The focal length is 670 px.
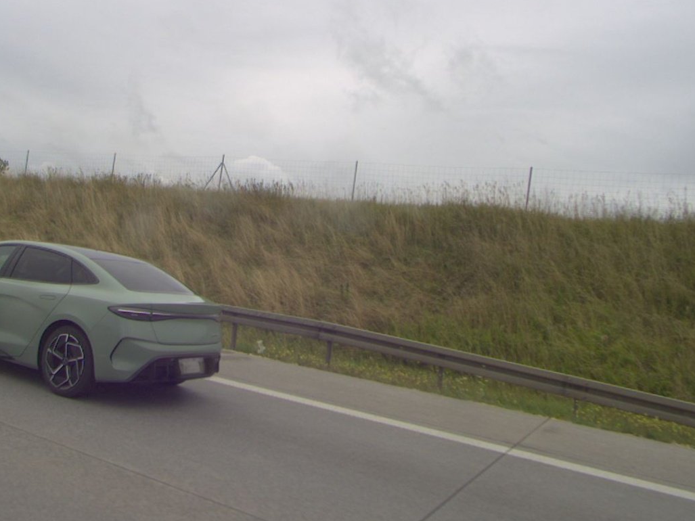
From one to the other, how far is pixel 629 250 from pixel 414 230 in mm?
5148

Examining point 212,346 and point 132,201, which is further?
point 132,201

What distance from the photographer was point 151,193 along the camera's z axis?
23.5 m

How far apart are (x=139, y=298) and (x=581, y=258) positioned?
12865 mm

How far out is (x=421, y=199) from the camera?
19.4 metres

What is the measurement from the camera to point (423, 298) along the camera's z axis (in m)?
16.1

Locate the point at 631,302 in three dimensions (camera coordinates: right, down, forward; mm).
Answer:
(5781, 838, 15013)

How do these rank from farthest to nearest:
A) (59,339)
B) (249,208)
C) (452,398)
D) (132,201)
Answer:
(132,201) > (249,208) > (452,398) > (59,339)

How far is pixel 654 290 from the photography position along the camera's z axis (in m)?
15.3

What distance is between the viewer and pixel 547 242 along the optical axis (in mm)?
17270

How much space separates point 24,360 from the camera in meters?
6.52

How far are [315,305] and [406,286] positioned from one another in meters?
2.28

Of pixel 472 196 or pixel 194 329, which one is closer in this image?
pixel 194 329

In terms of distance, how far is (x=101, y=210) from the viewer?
74.3 ft

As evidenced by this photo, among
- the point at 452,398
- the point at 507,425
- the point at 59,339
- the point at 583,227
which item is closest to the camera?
the point at 59,339

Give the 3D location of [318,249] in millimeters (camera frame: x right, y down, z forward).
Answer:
(-854, -304, 18725)

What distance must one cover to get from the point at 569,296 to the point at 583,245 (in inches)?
74.2

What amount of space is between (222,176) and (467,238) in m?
9.11

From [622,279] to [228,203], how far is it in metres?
11.8

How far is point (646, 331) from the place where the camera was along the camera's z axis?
14.0 meters

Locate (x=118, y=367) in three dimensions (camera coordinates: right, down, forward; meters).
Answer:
(-2.13, 0.96, 5.97)

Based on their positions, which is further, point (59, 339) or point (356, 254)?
point (356, 254)

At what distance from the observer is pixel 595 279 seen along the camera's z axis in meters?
15.9
